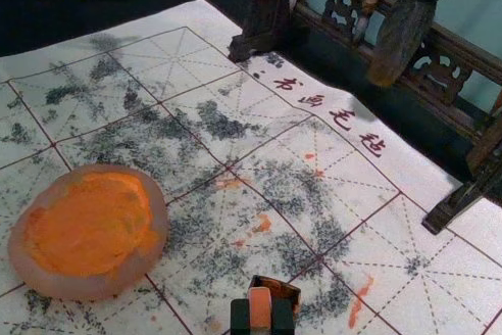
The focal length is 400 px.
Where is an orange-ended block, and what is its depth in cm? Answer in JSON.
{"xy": [258, 294], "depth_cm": 15.7}
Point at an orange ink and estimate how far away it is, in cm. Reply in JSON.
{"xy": [82, 237], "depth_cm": 25.2}
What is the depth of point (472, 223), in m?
0.30
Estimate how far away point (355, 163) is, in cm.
32.8
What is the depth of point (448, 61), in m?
0.30
